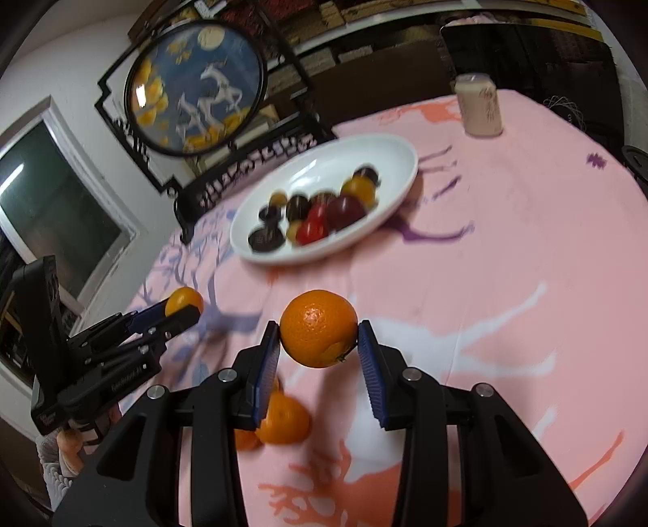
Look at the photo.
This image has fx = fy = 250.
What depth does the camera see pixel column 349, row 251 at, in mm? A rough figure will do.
About 240 millimeters from the camera.
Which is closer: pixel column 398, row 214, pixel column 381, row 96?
Pixel column 398, row 214 sits closer.
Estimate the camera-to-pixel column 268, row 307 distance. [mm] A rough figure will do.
Close to 239 millimeters.
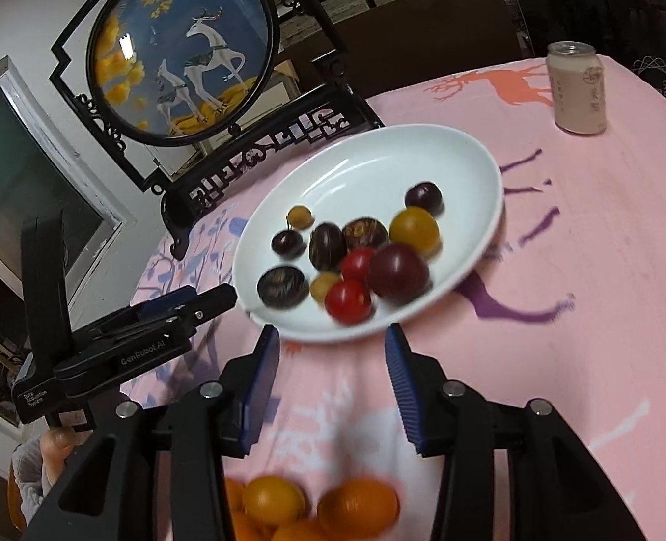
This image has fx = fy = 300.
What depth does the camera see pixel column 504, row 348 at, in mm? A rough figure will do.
About 156 millimeters from the camera.
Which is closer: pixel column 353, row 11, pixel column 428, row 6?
Pixel column 428, row 6 sits closer.
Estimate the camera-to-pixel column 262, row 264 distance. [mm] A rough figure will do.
Close to 303 millimeters.
